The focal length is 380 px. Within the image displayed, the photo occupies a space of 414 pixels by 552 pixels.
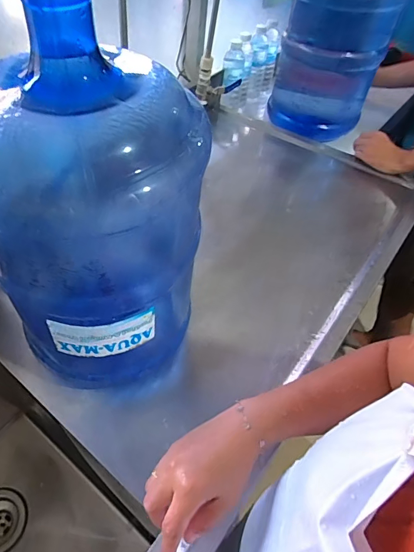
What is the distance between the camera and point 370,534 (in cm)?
24.3

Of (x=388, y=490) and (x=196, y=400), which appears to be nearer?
(x=388, y=490)

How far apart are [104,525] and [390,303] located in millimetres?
942

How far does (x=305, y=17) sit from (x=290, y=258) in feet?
1.939

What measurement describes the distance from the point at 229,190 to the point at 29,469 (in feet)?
2.425

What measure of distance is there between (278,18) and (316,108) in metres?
0.341

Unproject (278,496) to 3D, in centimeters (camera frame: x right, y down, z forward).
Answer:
(6.5, 20.7, 37.0)

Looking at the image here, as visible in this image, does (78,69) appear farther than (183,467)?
No

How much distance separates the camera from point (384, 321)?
1238 millimetres

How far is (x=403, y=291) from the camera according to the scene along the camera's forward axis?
113.6 centimetres

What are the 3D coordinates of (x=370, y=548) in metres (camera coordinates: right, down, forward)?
(0.094, 0.160, 0.236)

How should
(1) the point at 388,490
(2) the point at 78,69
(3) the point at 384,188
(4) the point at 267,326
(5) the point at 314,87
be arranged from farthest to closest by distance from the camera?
(5) the point at 314,87 > (3) the point at 384,188 > (4) the point at 267,326 > (2) the point at 78,69 > (1) the point at 388,490

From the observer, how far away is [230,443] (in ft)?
1.224

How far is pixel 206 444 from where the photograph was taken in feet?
1.231

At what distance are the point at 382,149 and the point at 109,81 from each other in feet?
2.618

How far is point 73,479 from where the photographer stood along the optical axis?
30.29 inches

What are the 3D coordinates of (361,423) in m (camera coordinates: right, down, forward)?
(0.116, 0.112, 0.307)

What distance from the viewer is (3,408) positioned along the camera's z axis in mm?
822

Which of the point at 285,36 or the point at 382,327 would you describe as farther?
the point at 382,327

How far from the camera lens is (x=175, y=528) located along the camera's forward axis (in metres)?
0.346

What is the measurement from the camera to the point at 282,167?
960mm

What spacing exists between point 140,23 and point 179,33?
0.405 feet

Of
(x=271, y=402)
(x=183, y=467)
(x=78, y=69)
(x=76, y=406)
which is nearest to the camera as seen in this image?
(x=78, y=69)
